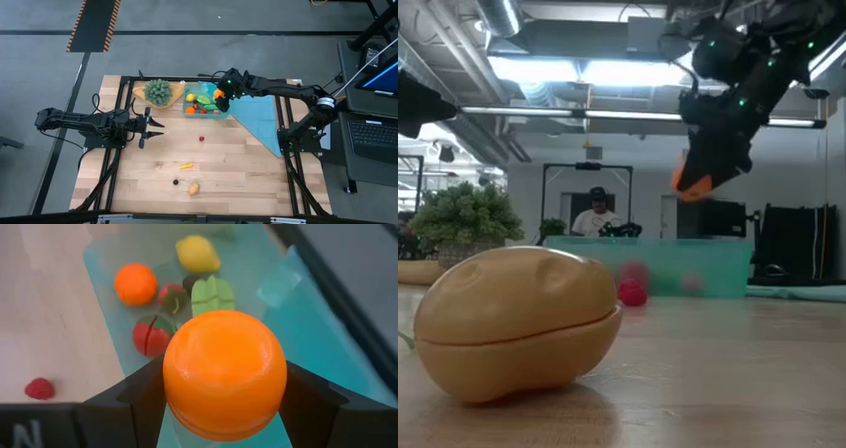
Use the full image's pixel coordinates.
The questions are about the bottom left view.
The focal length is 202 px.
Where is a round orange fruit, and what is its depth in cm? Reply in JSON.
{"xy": [225, 373], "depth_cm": 7.6}
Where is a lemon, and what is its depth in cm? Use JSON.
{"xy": [197, 252], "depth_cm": 24.1}
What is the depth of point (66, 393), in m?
0.24
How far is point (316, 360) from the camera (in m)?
0.24
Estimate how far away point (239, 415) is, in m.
0.08
